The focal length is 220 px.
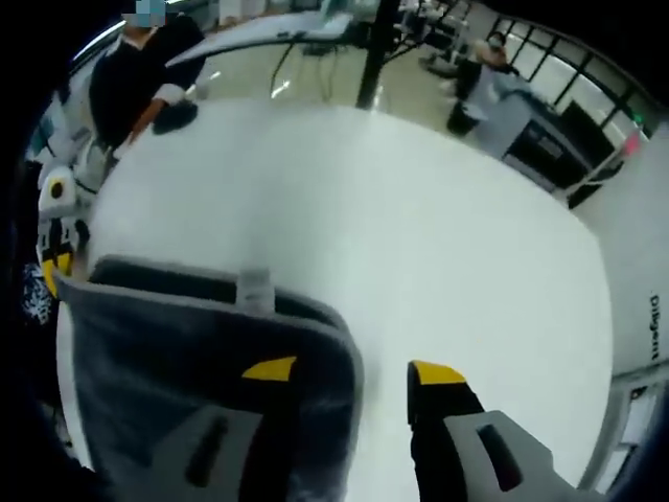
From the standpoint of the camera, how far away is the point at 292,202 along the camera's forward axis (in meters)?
0.205

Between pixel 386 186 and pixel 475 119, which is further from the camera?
pixel 475 119

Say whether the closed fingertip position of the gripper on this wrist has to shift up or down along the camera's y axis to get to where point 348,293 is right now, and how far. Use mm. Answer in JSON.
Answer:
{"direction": "up", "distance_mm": 28}

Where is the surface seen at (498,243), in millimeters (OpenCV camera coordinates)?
(188, -22, 234)

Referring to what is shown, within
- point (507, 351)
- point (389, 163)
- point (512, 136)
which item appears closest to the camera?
point (507, 351)

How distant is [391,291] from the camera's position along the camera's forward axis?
7.42 inches

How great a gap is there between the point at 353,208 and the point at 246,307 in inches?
5.35

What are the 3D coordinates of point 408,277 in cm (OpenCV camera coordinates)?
(5.4, 1.5, 19.6)

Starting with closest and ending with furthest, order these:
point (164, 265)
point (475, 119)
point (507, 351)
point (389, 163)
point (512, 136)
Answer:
point (164, 265) → point (507, 351) → point (389, 163) → point (512, 136) → point (475, 119)

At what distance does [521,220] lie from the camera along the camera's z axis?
0.263 metres

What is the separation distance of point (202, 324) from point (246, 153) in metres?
0.199

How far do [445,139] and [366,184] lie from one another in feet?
0.624

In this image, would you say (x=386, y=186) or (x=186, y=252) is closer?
(x=186, y=252)

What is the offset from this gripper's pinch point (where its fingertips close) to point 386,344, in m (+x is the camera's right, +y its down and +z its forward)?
(0.019, 0.013, 0.043)

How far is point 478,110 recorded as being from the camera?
1424mm

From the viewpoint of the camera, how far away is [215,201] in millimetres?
193

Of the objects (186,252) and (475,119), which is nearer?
(186,252)

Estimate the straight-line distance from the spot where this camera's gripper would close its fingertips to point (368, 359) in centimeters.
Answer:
4.3

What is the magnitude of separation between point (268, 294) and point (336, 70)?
2524mm

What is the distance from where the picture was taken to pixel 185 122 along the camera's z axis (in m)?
0.222

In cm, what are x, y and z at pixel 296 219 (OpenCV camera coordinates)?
(-4.9, -3.9, 19.9)

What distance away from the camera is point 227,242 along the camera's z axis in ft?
0.591

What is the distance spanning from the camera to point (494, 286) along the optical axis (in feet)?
0.688

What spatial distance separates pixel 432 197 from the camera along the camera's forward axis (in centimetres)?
23.8

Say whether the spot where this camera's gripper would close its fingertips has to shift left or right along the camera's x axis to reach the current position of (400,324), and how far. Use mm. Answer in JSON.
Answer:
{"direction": "right", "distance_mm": 33}

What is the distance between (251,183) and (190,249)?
0.092 m

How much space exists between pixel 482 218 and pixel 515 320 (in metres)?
0.134
